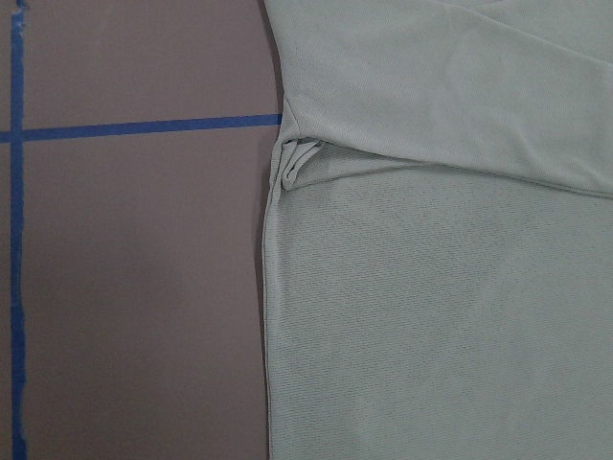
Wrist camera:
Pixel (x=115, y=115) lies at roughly 375 millimetres from the camera.
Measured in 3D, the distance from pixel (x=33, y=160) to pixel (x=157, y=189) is 101 millimetres.
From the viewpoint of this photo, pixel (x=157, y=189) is 367 millimetres away.
